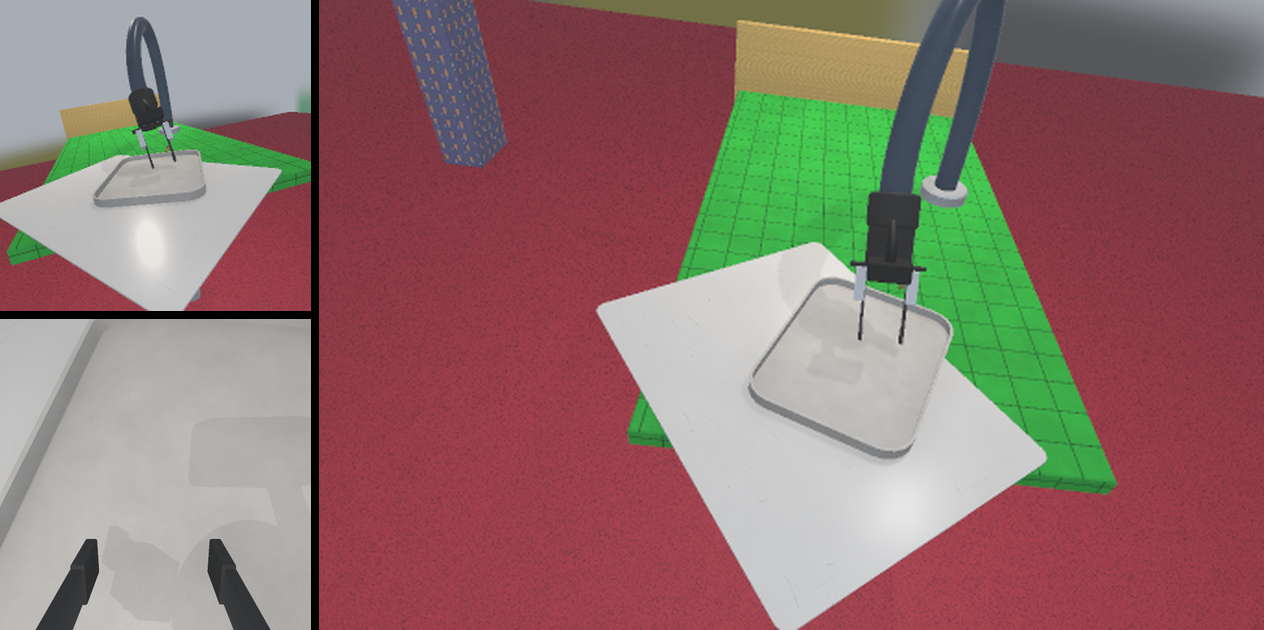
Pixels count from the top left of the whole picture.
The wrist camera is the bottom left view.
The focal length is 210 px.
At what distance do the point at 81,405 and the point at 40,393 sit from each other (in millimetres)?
37

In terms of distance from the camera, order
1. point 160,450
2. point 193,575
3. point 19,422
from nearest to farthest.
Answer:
point 193,575
point 160,450
point 19,422

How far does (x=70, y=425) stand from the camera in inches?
5.46

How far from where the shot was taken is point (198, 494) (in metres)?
0.115

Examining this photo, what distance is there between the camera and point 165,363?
147 millimetres

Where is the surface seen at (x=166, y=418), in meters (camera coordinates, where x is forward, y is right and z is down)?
(0.133, 0.007, -0.035)

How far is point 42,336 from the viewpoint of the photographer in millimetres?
174

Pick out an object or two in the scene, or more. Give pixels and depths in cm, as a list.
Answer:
- tray (167, 475): 12.0 cm

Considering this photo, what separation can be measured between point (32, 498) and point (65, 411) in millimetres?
60

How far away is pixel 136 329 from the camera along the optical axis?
0.161 m

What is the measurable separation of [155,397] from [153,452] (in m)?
0.039

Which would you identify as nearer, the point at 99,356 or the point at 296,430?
the point at 296,430

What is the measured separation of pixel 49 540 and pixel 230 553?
0.094m

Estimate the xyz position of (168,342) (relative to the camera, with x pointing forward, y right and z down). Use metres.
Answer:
(0.153, 0.009, -0.095)

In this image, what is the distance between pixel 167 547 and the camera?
4.24 inches

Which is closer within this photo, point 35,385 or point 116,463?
point 116,463

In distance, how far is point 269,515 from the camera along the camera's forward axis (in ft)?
0.353

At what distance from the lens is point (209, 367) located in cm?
14.2
